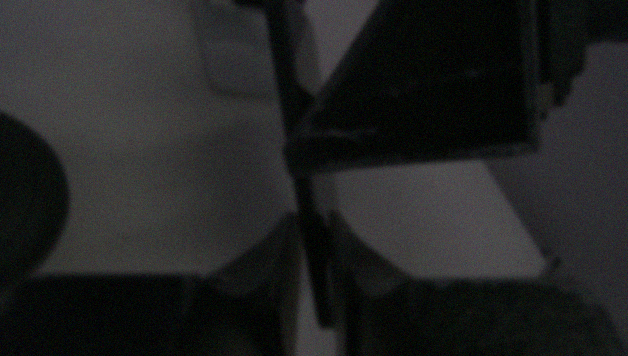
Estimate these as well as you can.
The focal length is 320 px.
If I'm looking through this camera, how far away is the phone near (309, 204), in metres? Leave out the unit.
0.130

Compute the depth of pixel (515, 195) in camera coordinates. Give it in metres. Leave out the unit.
0.468

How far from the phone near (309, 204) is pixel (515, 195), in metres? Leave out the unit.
0.447

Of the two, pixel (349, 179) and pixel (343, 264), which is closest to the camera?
pixel (343, 264)

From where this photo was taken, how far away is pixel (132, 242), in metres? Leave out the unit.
0.180

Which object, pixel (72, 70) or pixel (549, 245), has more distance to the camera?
pixel (549, 245)

